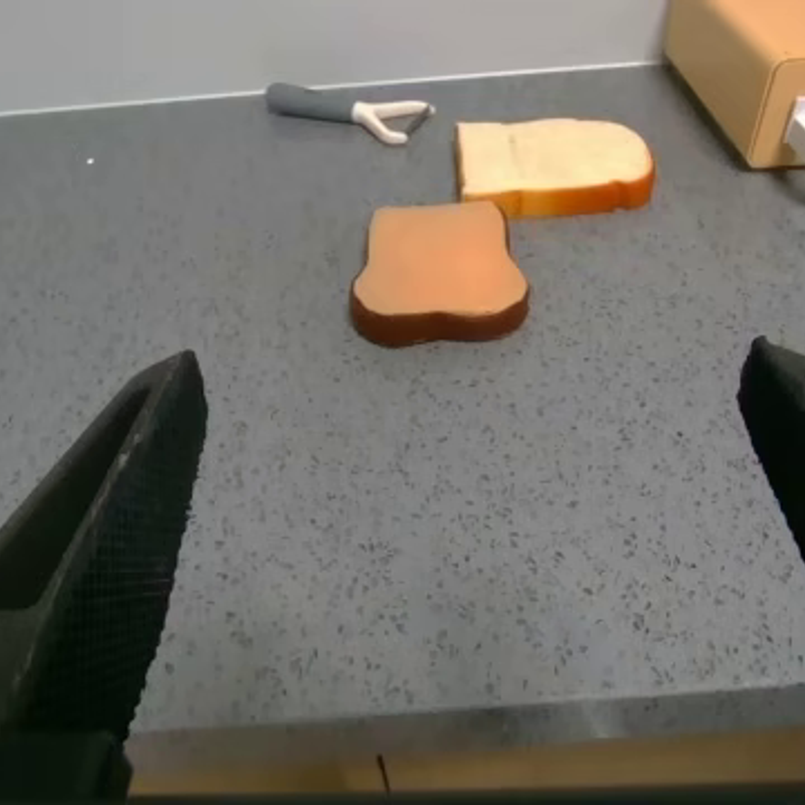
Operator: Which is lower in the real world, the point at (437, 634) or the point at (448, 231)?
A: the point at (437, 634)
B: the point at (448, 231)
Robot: A: the point at (437, 634)
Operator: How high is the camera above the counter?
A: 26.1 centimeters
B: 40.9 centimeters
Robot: A: 26.1 centimeters
